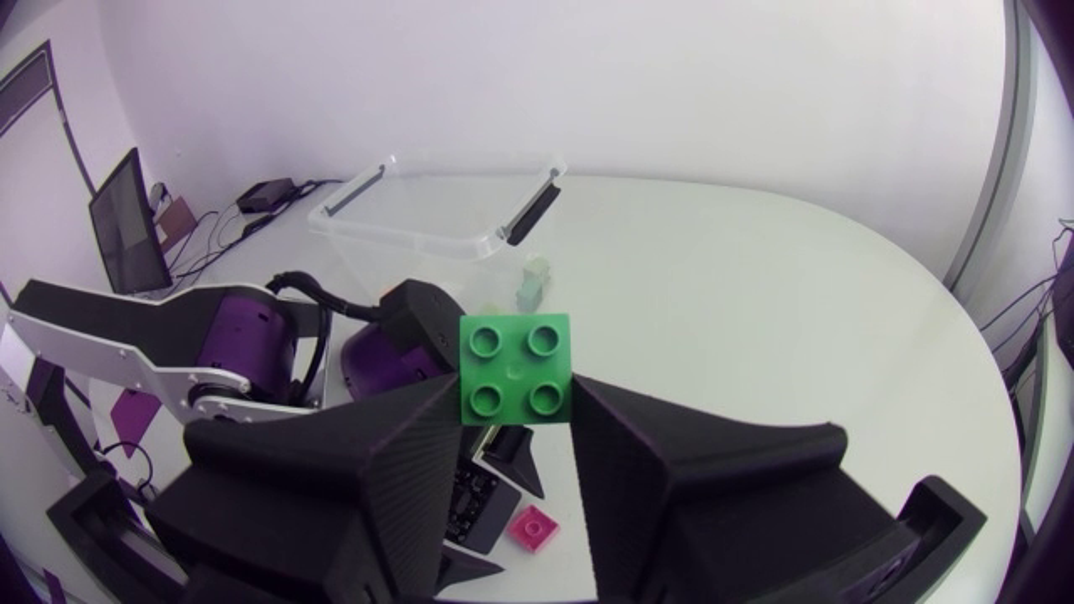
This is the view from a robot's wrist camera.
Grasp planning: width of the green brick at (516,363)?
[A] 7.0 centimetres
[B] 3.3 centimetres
B

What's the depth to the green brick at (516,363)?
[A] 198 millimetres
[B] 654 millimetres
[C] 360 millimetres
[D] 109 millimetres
D

